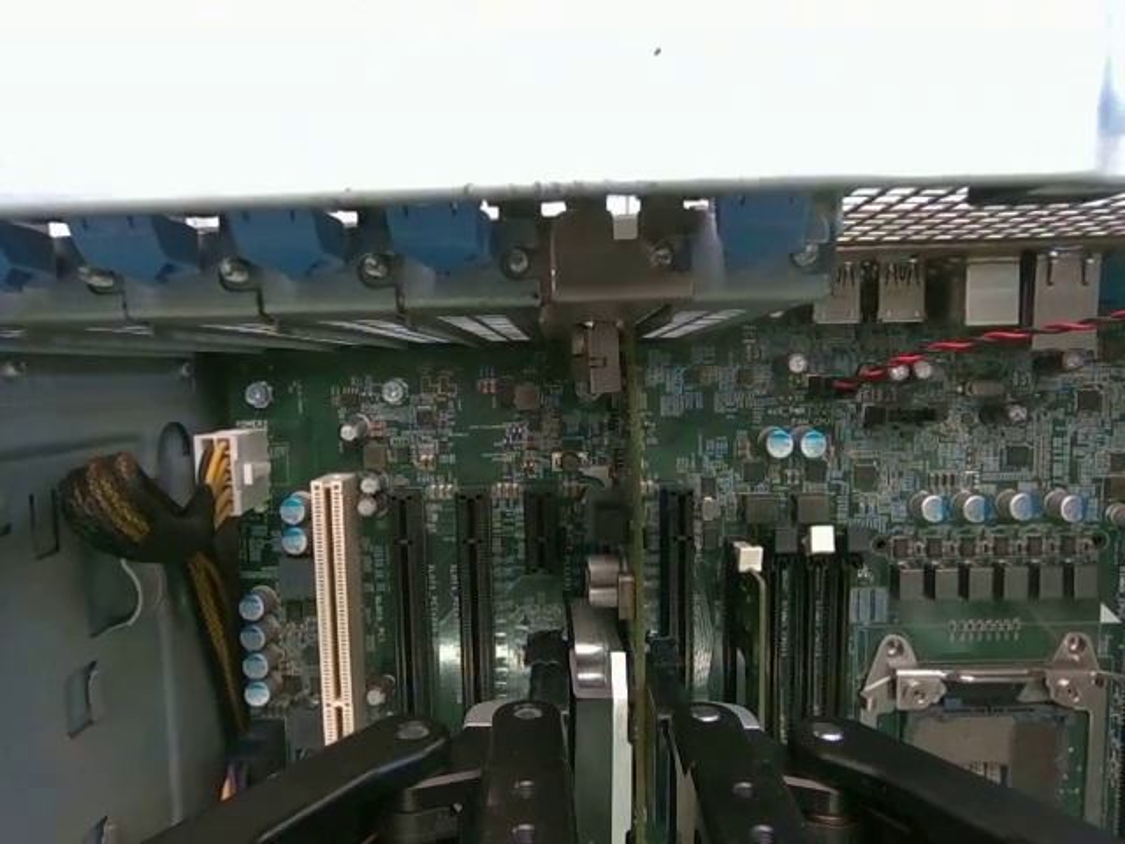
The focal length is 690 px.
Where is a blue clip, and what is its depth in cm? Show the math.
Location: (282, 238)
Opposite edges: (234, 243), (348, 243)
Size in the image = 348 - 234 = 114 px
Actual size ~ 1.4 cm
Depth = focal length * actual size / size in the image = 690 * 1.4 / 114 = 8.5 cm
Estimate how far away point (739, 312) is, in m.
0.12
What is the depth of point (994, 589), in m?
0.20
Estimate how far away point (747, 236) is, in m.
0.09
